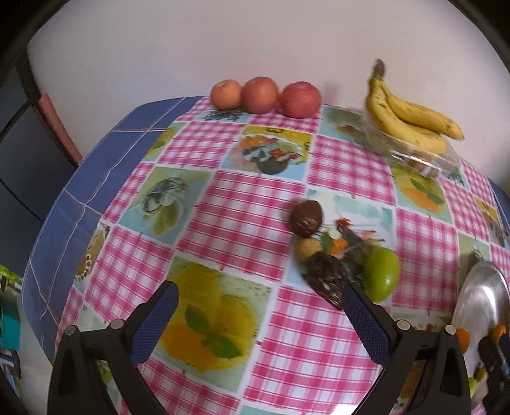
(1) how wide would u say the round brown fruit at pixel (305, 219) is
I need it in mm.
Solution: roughly 36 millimetres
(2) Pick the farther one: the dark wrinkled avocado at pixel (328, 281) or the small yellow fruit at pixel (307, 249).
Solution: the small yellow fruit
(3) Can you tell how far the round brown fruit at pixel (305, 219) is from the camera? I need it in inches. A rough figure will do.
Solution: roughly 7 inches
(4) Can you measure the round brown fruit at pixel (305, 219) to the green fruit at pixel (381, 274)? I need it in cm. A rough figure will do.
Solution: roughly 9 centimetres
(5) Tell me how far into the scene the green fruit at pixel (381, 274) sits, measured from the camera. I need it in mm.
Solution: roughly 149 millimetres
